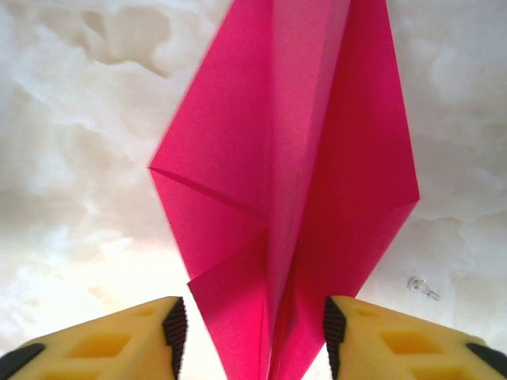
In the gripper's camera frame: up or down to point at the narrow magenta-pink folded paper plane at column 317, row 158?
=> Shift up, then it points at the narrow magenta-pink folded paper plane at column 317, row 158.
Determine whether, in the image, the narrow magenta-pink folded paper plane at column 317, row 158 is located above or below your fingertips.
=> In the image, the narrow magenta-pink folded paper plane at column 317, row 158 is above the fingertips.
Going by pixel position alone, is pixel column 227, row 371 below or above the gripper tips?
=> Pixel column 227, row 371 appears below the gripper tips in the image.
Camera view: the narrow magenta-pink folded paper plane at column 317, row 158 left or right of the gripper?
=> Easy: right.
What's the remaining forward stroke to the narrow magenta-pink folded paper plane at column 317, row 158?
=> About 5.1 cm.
